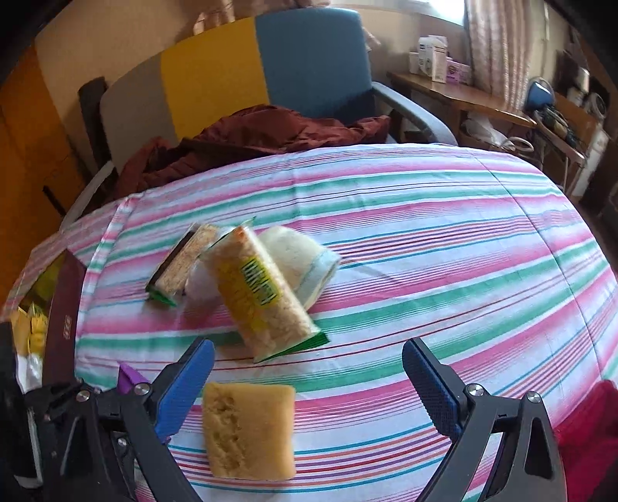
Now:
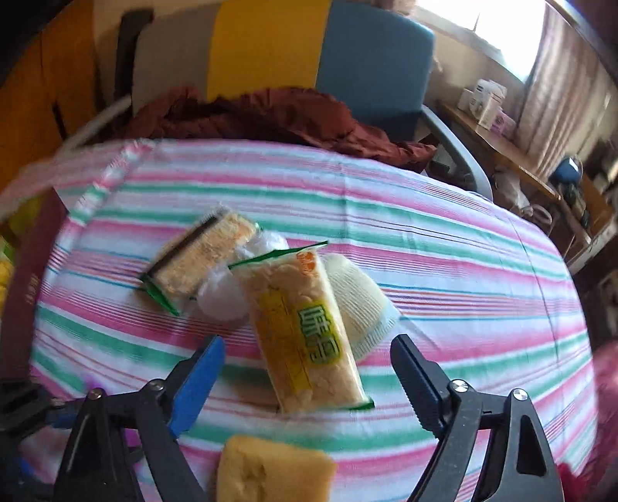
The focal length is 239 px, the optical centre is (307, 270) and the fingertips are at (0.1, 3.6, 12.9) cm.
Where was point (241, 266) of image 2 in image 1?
[204, 253]
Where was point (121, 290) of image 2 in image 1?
[136, 305]
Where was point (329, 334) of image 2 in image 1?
[265, 279]
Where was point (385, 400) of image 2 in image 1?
[352, 338]
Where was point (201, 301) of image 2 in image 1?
[188, 289]
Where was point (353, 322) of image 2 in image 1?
[291, 270]
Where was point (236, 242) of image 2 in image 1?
[208, 243]
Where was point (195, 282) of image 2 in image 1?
[183, 279]
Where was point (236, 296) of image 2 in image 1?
[206, 276]
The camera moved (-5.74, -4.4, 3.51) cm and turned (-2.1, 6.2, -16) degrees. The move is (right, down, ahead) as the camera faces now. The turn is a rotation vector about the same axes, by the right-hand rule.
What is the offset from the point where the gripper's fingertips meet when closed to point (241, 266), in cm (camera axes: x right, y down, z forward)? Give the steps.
In image 1: (204, 253)
Lens distortion: too large to triangulate
Depth by eye ≈ 13.7 cm
Right of the camera = (x − centre x) × depth ÷ focal length = (241 − 307) × 13.7 ÷ 239 = -3.8 cm
Down from the camera = (y − centre y) × depth ÷ focal length = (266 − 270) × 13.7 ÷ 239 = -0.2 cm
From the fingertips = (right, down, depth) − fingertips = (-3.8, -0.2, 13.7) − (0.1, 3.6, 12.9) = (-3.9, -3.8, 0.8) cm
Between the fingers? no
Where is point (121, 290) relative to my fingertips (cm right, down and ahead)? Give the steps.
In image 1: (136, 305)
Lens distortion: too large to triangulate
Depth by eye ≈ 15.9 cm
Right of the camera ≈ -16.1 cm
Down from the camera ≈ 1.8 cm
From the fingertips = (right, down, depth) − fingertips = (-16.1, 1.8, 15.9) − (0.1, 3.6, 12.9) = (-16.2, -1.8, 3.0) cm
Between the fingers? no
